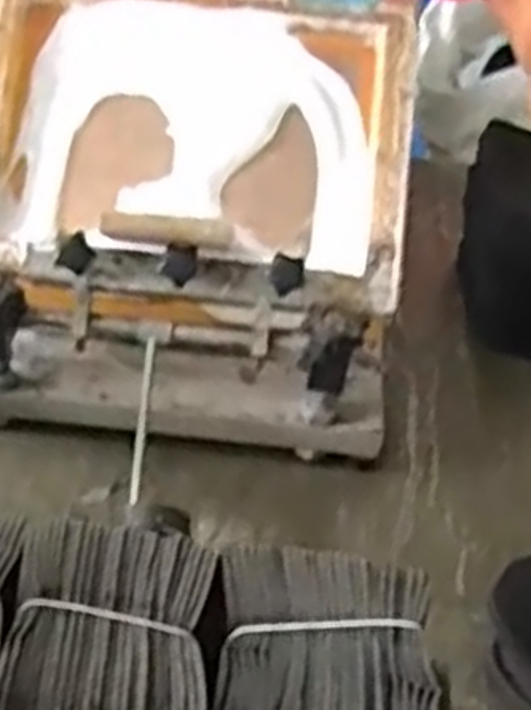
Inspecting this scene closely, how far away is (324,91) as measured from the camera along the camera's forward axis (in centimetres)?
90.3

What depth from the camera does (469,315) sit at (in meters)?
1.04

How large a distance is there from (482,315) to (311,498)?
267mm

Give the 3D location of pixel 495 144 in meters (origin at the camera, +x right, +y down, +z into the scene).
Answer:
(0.199, -0.182, 0.988)

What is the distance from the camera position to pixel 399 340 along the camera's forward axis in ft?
3.34

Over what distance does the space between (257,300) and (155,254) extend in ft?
0.28

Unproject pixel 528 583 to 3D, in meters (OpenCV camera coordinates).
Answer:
(0.170, 0.148, 0.716)

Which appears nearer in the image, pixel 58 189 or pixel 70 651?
pixel 70 651

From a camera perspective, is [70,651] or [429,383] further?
[429,383]

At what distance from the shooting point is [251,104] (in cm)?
91.1

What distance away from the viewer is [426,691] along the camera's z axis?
1.760 ft

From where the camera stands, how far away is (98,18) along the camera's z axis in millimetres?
913

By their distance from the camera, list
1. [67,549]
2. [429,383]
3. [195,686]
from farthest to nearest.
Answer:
[429,383], [67,549], [195,686]

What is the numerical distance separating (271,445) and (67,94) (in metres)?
0.33

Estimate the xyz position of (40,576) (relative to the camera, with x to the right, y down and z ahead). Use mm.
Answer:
(-119, 117, 567)

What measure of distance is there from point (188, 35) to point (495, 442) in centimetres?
42.1

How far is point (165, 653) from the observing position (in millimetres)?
543

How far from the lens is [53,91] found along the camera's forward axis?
0.91 m

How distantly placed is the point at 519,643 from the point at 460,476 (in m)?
0.21

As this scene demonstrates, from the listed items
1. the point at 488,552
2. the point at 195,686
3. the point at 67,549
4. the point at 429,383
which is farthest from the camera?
the point at 429,383

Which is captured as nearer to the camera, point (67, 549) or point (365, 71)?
point (67, 549)

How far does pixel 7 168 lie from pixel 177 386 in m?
0.23

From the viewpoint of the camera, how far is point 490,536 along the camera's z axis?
33.43 inches
